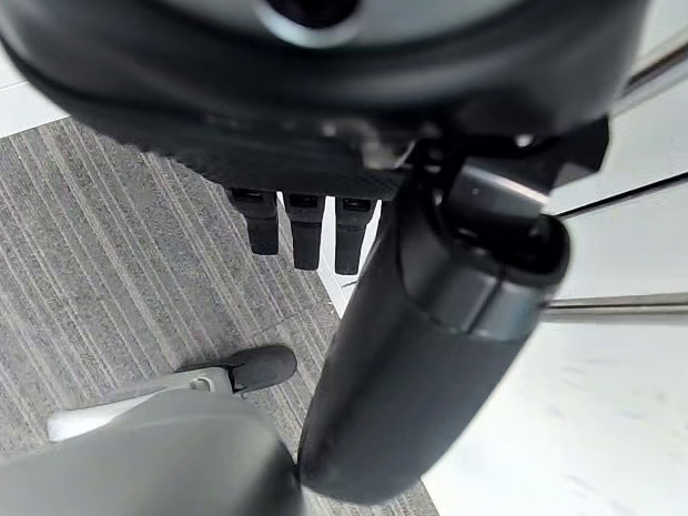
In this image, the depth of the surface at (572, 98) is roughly 0.044 m.
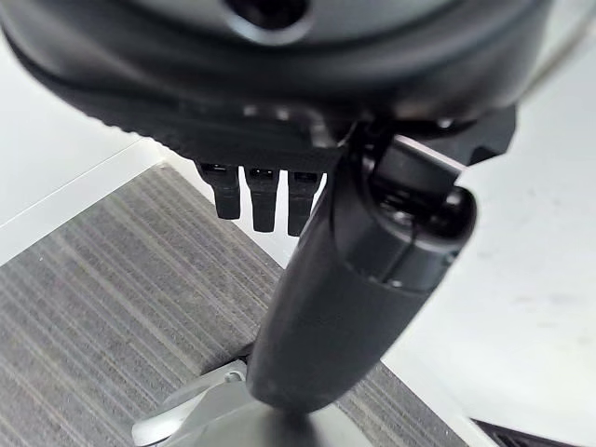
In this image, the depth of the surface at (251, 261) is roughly 0.675 m.
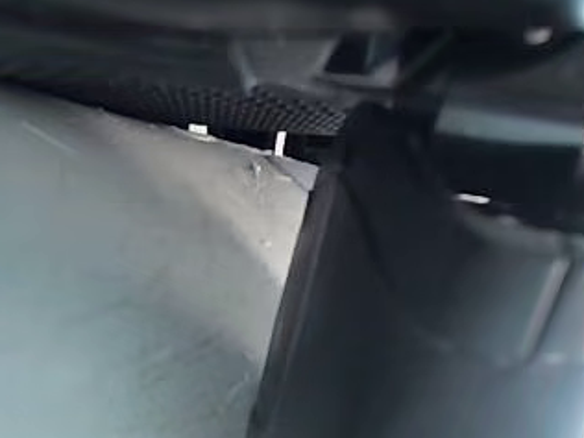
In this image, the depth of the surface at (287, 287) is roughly 0.077 m.
